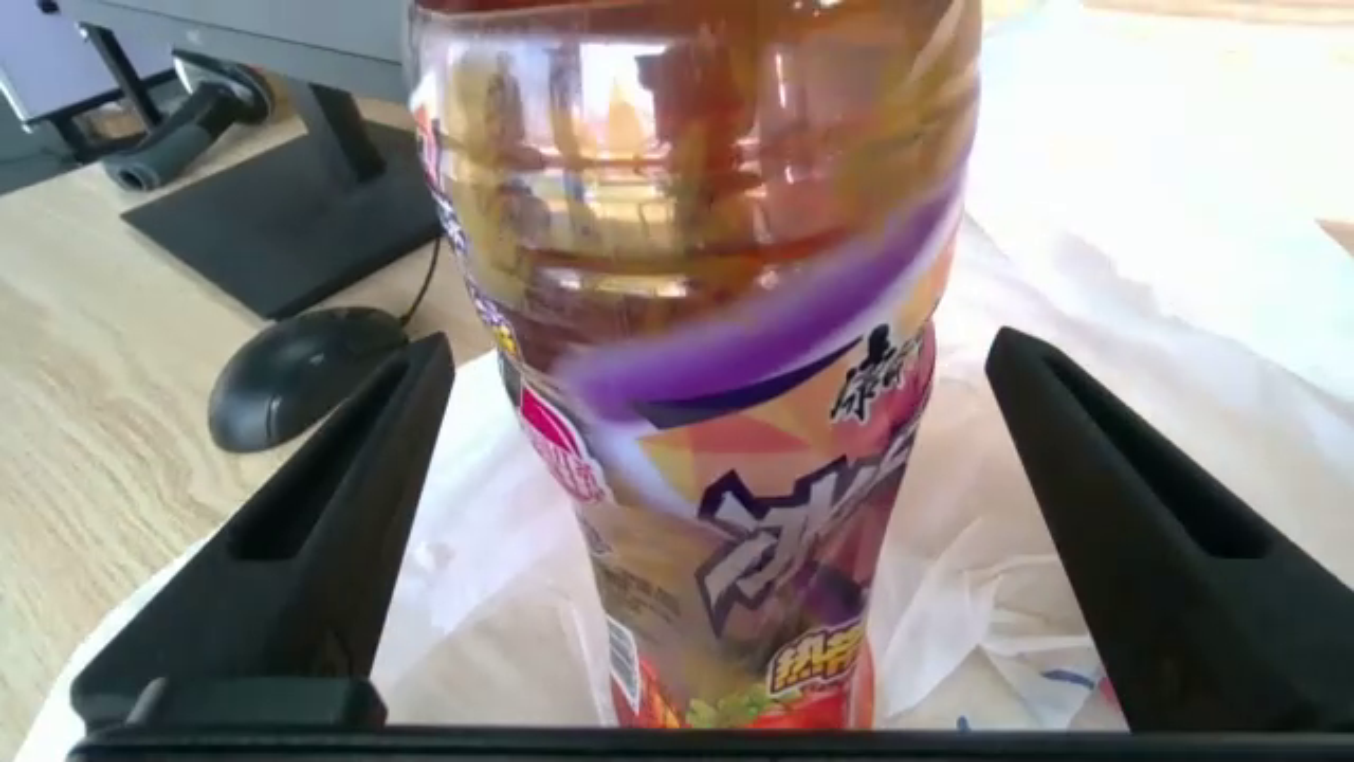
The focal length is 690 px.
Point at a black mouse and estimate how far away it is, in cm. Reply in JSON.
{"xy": [307, 360], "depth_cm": 27.2}
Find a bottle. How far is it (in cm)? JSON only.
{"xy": [730, 411], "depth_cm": 7.0}
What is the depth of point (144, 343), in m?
0.339
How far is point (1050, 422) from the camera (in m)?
0.103
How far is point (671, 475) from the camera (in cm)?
7.8
